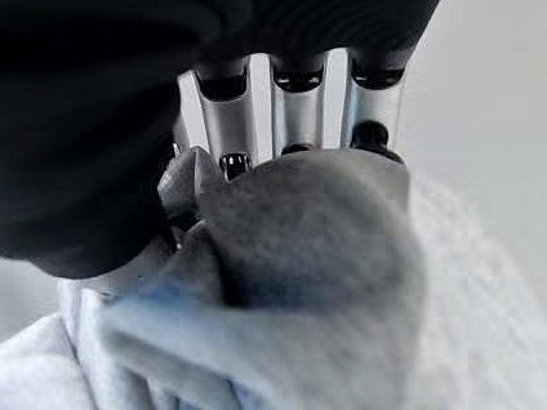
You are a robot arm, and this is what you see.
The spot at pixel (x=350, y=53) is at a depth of 4.4 inches.
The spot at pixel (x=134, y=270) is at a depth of 3.2 inches.
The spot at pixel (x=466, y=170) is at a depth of 15.0 inches.
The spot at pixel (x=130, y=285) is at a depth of 3.2 inches.
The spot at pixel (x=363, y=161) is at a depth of 3.5 inches.
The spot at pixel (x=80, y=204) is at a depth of 2.7 inches.
